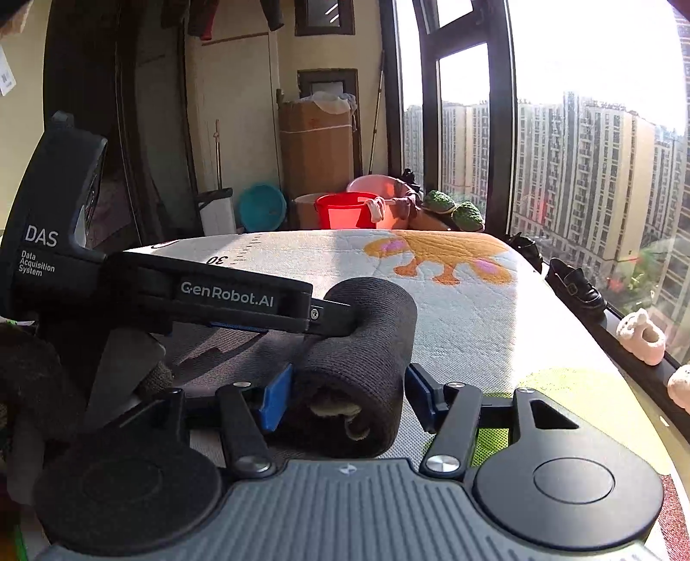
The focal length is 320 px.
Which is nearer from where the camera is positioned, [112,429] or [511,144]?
[112,429]

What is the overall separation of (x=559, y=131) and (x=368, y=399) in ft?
3.853

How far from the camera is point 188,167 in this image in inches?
81.09

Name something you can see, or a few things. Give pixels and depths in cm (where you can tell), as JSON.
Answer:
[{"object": "teal basin", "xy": [261, 207], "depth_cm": 217.3}, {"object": "tall cardboard box", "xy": [317, 147], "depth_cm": 194.3}, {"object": "tight roll", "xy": [367, 345]}, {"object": "red bucket", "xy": [345, 212], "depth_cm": 151.9}]

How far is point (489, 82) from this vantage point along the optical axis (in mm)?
961

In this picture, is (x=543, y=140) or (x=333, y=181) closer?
(x=543, y=140)

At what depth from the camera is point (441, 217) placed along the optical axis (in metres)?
1.613

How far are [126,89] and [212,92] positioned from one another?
0.939 m

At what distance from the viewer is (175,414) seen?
0.071 m

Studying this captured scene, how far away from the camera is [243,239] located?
0.498 metres

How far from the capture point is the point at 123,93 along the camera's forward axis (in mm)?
1058

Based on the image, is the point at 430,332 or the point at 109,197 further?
the point at 109,197

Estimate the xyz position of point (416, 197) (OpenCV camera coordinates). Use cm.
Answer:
(41.8, -57.7, 187.3)

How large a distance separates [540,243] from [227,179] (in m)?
2.060

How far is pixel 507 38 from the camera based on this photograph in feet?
2.670

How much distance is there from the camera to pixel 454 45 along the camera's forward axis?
116.7 cm

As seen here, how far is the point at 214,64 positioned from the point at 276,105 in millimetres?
601

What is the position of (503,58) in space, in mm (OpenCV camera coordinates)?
(590, -887, 869)
